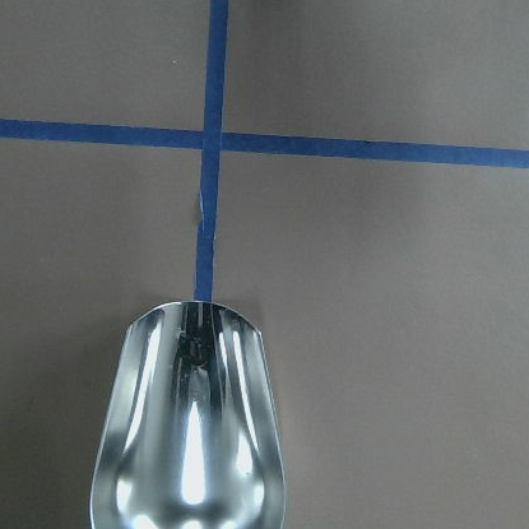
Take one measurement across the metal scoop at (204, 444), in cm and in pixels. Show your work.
Real span: about 9.4 cm
Edges: (101, 444), (278, 444)
Apparent span = 278 - 101 = 177 px
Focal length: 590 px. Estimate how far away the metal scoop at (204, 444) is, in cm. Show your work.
Distance from the camera = focal length * real span / apparent span = 590 * 9.4 / 177 = 31.3 cm
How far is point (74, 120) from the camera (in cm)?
32.4
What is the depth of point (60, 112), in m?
0.324
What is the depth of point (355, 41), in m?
0.328
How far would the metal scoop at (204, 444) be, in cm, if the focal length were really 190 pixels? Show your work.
Distance from the camera = focal length * real span / apparent span = 190 * 9.4 / 177 = 10.1 cm
